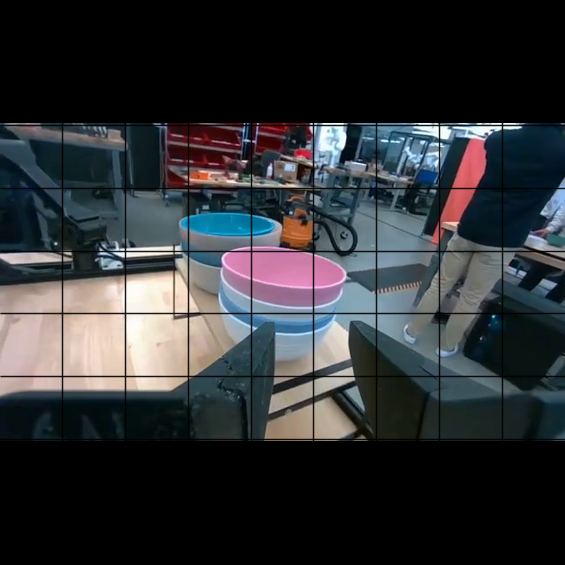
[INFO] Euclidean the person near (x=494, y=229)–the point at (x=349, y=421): 172 cm
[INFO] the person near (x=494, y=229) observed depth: 166 cm
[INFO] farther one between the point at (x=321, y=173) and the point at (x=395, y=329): the point at (x=321, y=173)
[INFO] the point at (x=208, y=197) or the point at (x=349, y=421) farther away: the point at (x=208, y=197)
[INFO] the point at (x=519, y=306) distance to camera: 190 cm
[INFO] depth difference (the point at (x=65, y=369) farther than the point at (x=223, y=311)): 15 cm
